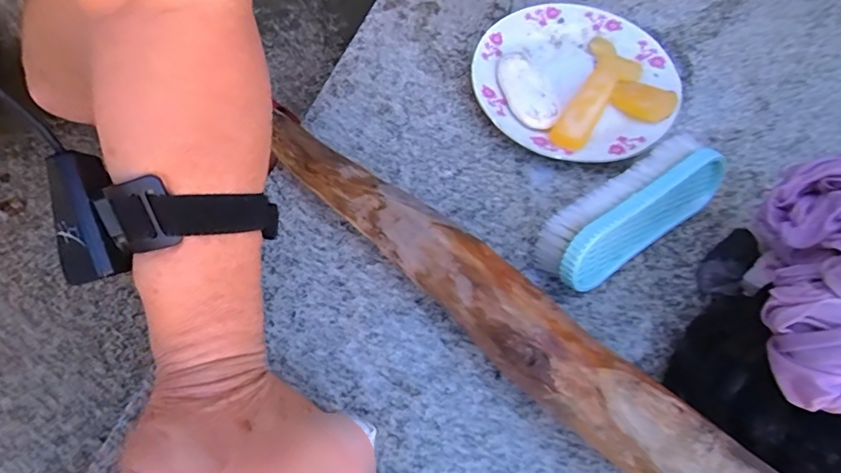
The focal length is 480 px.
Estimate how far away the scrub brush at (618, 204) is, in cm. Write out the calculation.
Opposite edges: (548, 271), (712, 149)
Actual size across the view ≈ 14.9 cm
Size in the image = √((712 − 548)² + (271 − 149)²) = 204 px
Depth = focal length × actual size ÷ size in the image = 480 × 14.9 ÷ 204 = 35.1 cm
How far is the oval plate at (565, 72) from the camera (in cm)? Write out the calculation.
Opposite edges: (470, 80), (681, 81)
Actual size across the view ≈ 18.1 cm
Size in the image = √((681 − 470)² + (81 − 80)²) = 211 px
Depth = focal length × actual size ÷ size in the image = 480 × 18.1 ÷ 211 = 41.2 cm
